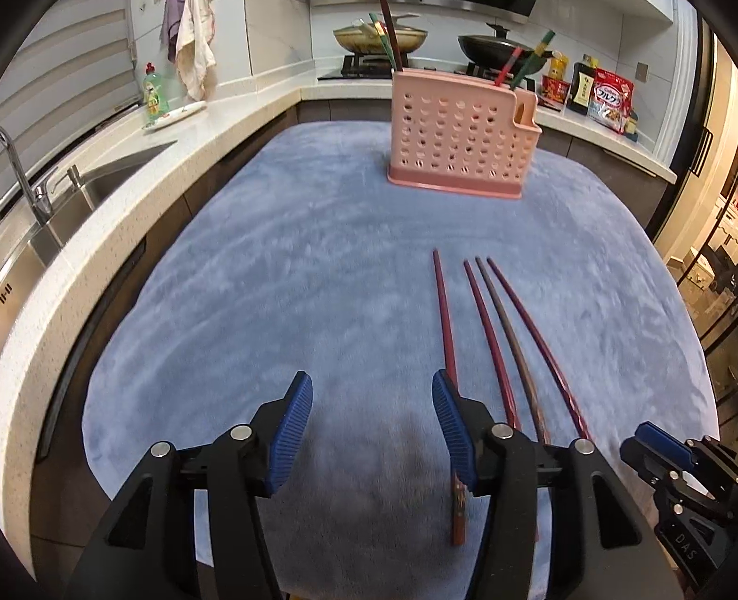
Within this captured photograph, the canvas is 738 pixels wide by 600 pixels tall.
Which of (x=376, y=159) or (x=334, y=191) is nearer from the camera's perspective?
(x=334, y=191)

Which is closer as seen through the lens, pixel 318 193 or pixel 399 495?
pixel 399 495

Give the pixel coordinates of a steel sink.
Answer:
(64, 216)

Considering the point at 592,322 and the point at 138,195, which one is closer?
the point at 592,322

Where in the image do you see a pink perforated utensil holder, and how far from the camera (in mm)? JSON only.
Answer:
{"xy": [457, 138], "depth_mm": 286}

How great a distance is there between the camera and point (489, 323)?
0.214 meters

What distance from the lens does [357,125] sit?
507 mm

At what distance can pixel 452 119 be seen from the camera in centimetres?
26.6

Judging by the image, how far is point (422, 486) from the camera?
0.145m

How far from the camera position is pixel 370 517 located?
133 mm

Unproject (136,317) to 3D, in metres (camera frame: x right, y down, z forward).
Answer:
(-0.223, 0.017, 0.213)

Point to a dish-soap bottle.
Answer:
(156, 93)

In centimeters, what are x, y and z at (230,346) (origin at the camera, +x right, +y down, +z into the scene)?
(-10.5, 3.5, 20.1)

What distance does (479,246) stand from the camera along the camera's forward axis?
27.5cm

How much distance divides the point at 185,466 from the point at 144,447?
0.151 meters

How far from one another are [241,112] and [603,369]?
0.701m

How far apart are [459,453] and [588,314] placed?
237 mm

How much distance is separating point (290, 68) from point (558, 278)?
108.5 cm

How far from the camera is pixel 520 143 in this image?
0.278 m

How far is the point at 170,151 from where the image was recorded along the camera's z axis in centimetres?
35.1
